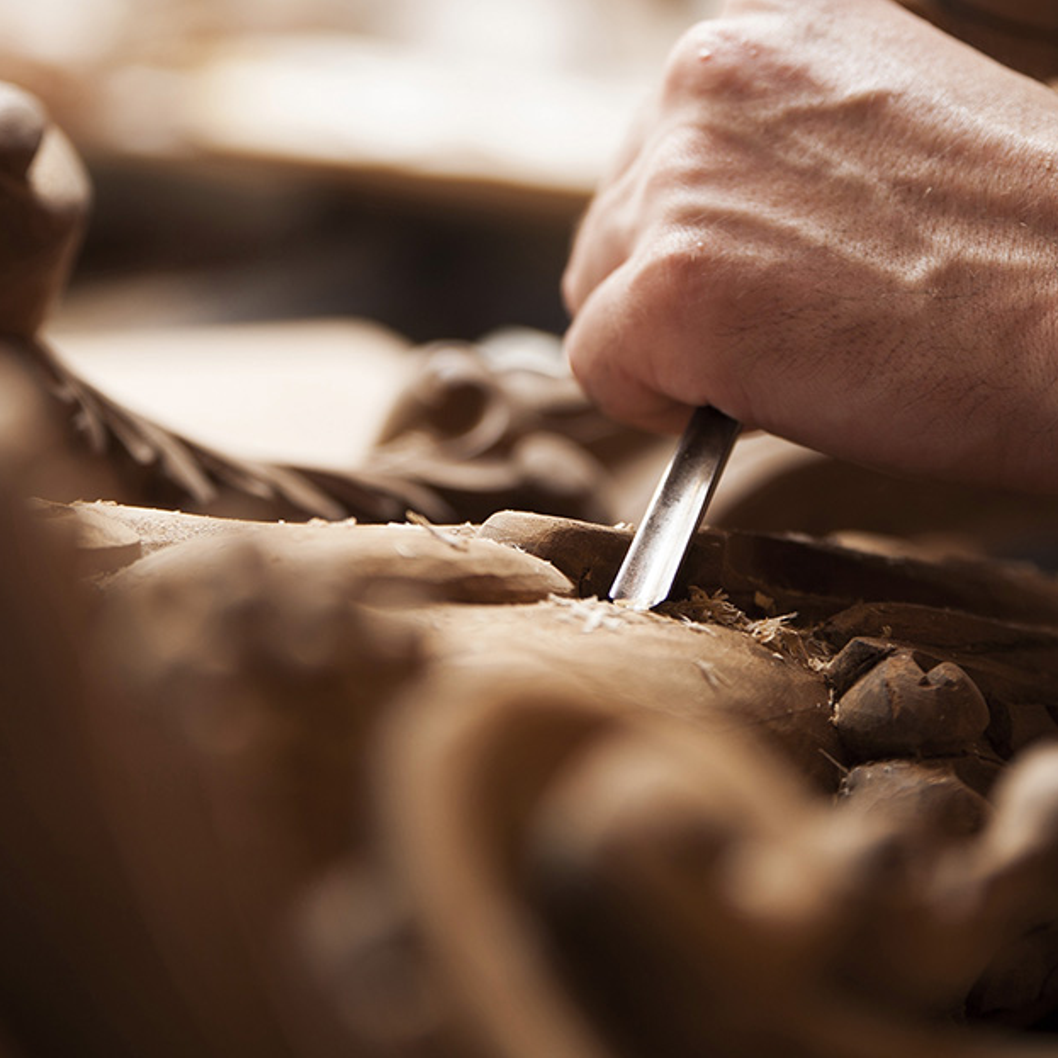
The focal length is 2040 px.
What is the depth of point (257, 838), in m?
0.23
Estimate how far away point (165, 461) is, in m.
0.39
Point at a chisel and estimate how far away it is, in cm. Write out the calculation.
Location: (675, 510)
Edge pixels: (630, 605), (720, 413)
Apparent span = √((720 − 630)² + (605 − 413)²) = 212 px
Physical span ≈ 3.6 cm
Depth = focal length × physical span ÷ apparent span = 2040 × 3.6 ÷ 212 = 34.6 cm
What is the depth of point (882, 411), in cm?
34.9
